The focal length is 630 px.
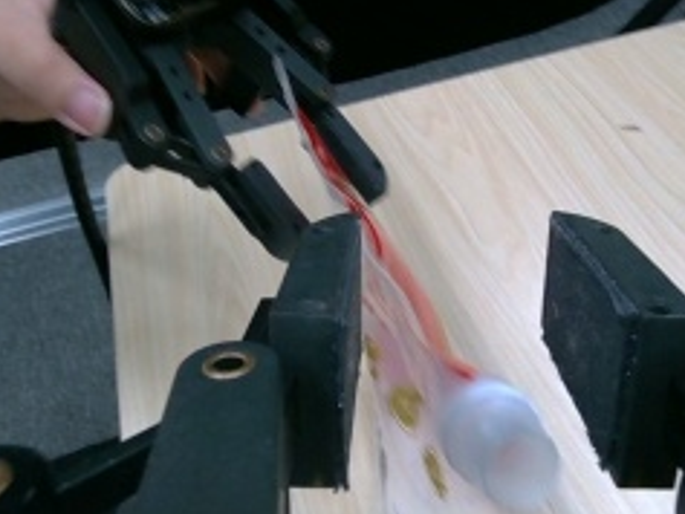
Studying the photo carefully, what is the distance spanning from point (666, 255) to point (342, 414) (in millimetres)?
354

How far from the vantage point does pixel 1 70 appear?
0.245 m

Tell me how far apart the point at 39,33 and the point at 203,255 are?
0.646ft

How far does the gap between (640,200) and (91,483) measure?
404 millimetres

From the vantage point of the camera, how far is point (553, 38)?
4.821 feet

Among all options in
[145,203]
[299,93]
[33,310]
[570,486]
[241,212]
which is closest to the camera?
[241,212]

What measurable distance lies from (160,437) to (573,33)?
5.455ft

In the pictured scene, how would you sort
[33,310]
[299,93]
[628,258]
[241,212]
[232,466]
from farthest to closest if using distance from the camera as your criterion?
[33,310], [299,93], [241,212], [628,258], [232,466]

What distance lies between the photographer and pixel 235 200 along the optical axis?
228 mm

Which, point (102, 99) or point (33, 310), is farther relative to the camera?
point (33, 310)

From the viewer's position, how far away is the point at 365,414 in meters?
0.333

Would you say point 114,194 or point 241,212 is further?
point 114,194

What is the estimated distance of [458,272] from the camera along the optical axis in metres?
0.382

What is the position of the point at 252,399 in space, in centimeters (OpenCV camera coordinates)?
(-0.9, 1.4, 6.4)

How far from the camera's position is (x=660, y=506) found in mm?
284

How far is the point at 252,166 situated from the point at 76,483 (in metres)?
0.171

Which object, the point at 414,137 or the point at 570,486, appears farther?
the point at 414,137

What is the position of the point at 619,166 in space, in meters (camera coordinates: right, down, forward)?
(0.194, -0.064, 0.420)

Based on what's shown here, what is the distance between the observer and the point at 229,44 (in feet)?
0.817

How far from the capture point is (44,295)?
1203 mm

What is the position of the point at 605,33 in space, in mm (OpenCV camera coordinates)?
(652, -556, 1475)

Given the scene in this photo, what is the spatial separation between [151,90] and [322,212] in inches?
8.21

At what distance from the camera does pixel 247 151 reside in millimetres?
474
